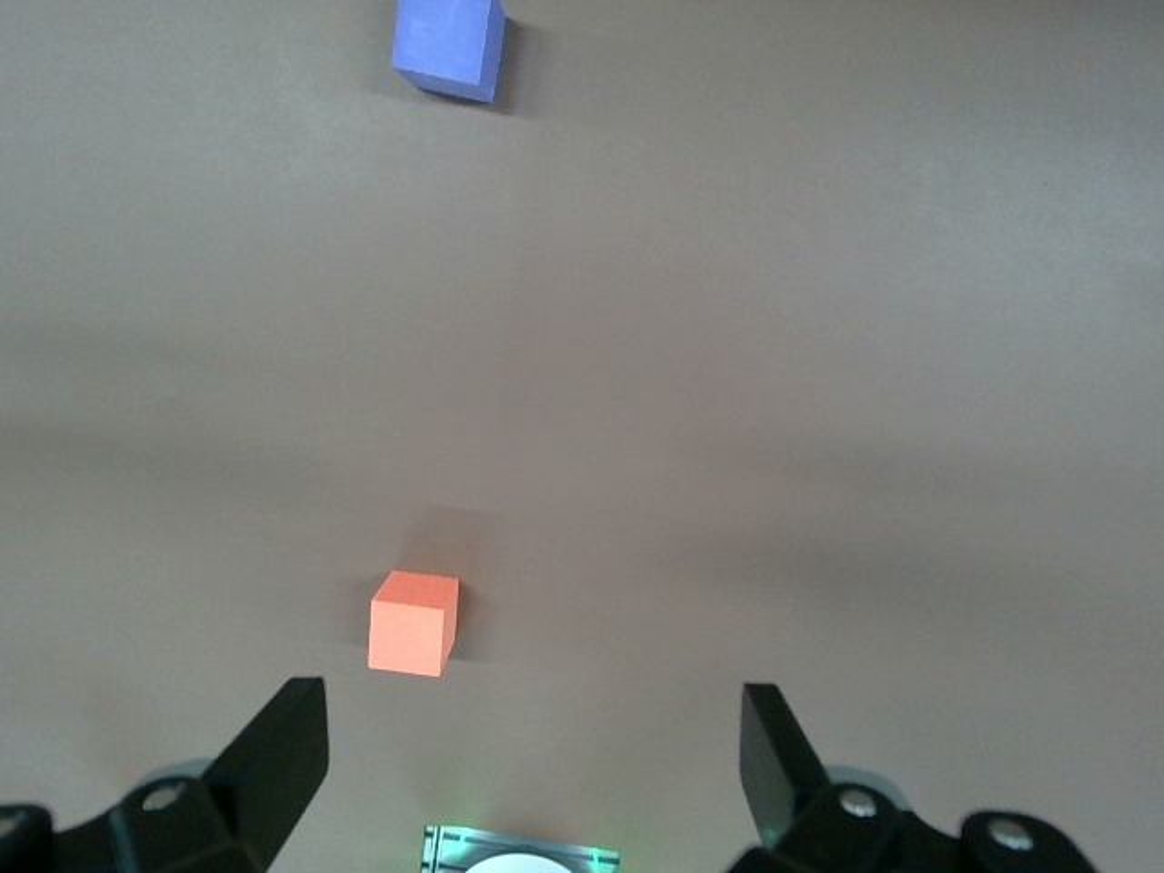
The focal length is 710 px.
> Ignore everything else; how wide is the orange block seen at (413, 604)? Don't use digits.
seven centimetres
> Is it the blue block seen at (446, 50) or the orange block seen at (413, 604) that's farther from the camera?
the orange block
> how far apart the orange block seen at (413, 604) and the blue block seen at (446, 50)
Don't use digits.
forty-one centimetres
